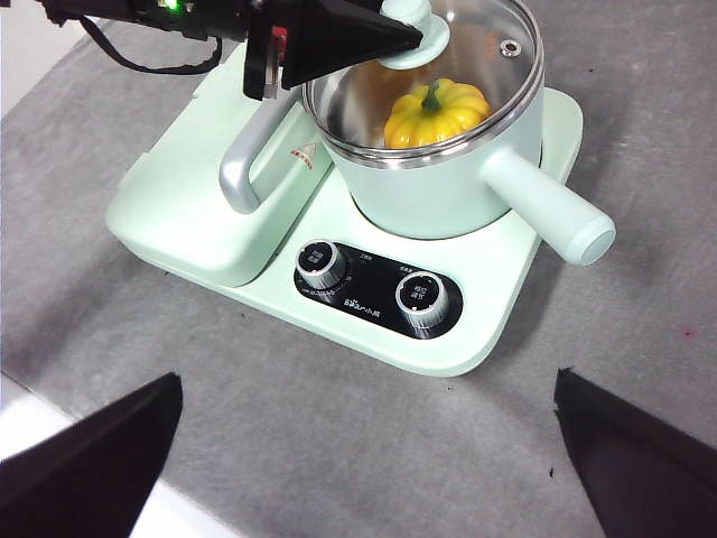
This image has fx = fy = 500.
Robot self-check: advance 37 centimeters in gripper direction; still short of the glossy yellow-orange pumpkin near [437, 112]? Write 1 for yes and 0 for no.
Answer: 0
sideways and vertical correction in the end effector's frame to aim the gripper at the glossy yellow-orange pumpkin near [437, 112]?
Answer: 4.9 centimeters to the right / 4.5 centimeters up
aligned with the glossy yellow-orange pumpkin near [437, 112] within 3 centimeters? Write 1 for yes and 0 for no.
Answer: 0
